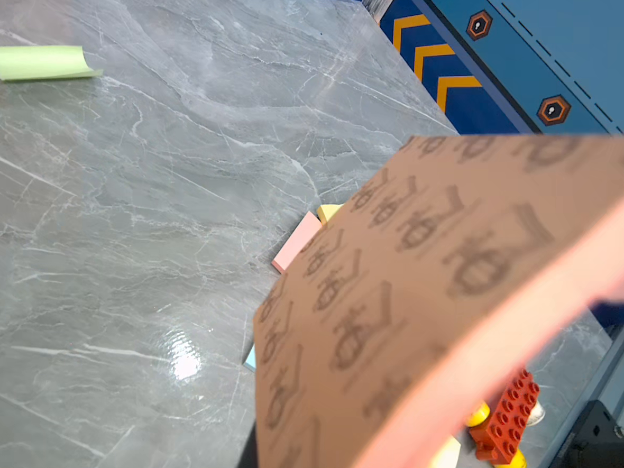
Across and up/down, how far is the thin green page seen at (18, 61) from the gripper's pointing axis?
Move 24.4 centimeters to the left and 6.3 centimeters up.
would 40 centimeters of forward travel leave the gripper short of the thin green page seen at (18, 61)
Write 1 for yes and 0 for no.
0
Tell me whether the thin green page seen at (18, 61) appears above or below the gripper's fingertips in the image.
In the image, the thin green page seen at (18, 61) is above the gripper's fingertips.
